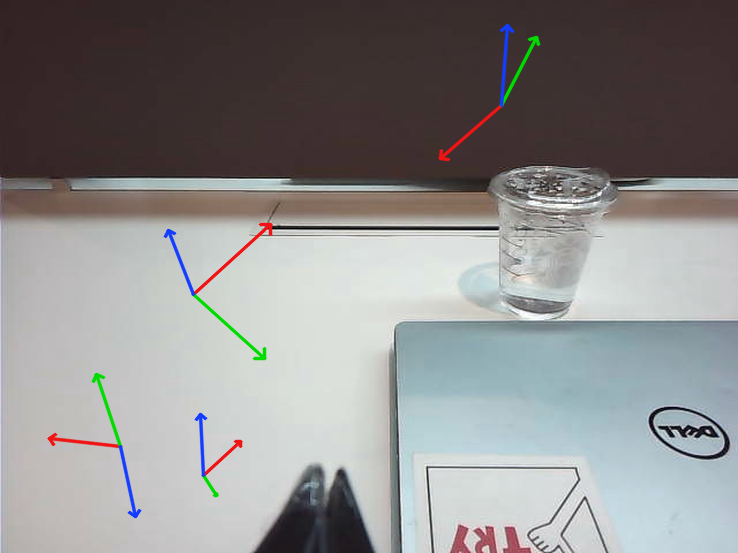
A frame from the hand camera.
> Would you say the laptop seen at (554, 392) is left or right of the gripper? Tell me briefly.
Right!
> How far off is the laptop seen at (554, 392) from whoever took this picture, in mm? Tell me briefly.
The laptop seen at (554, 392) sits about 328 millimeters away.
